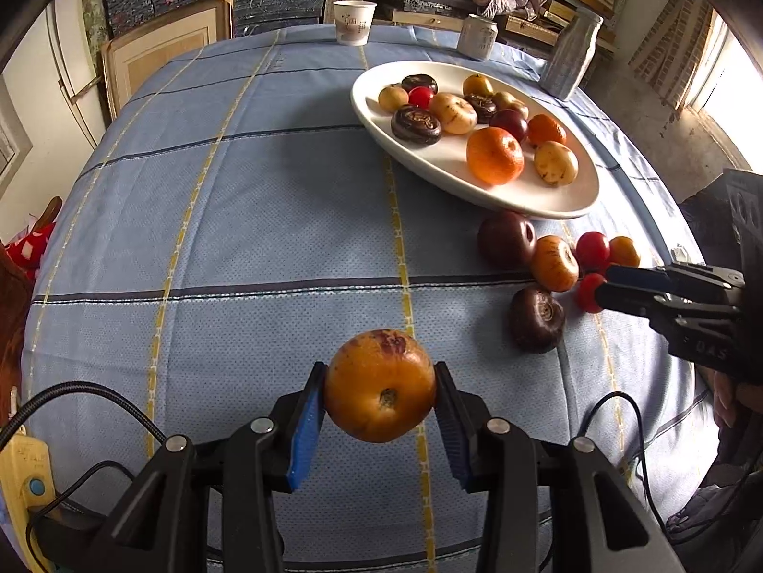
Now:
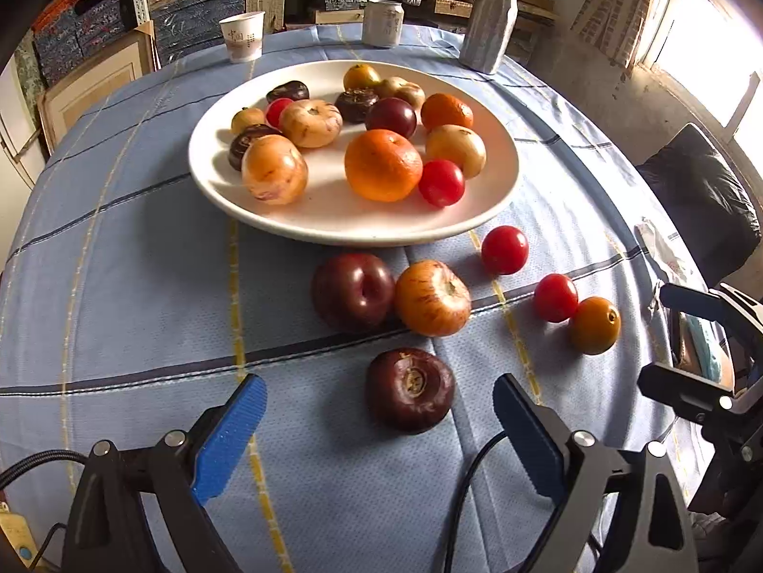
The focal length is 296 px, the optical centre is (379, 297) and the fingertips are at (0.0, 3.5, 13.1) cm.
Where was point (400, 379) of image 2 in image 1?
[537, 307]
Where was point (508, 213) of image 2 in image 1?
[586, 217]
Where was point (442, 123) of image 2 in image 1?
[548, 138]
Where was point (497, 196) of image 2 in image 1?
[586, 201]
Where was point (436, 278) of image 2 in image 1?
[560, 247]
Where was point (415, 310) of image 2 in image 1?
[547, 265]
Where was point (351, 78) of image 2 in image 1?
[471, 84]
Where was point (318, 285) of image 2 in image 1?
[488, 231]
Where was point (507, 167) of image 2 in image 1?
[590, 182]
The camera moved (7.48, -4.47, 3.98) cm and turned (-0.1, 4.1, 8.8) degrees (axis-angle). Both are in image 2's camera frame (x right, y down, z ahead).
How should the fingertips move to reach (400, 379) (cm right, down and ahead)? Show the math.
Match in image 1: (537, 307)
Lens distortion: too large to triangulate
Estimated depth ≈ 12.8 cm
Right of the camera ≈ 1.0 cm
Down from the camera ≈ 3.7 cm
From the fingertips = (right, down, depth) − fingertips = (1.0, 3.7, 12.8) − (0.0, 3.5, 13.1) = (1.0, 0.2, -0.3) cm
Between the fingers? yes
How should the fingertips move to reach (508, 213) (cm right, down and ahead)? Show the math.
Match in image 1: (586, 217)
Lens distortion: too large to triangulate
Estimated depth ≈ 21.0 cm
Right of the camera ≈ 10.2 cm
Down from the camera ≈ -6.6 cm
From the fingertips = (right, down, depth) − fingertips = (10.2, -6.6, 21.0) − (0.0, 3.5, 13.1) = (10.2, -10.1, 7.9) cm
Between the fingers? no
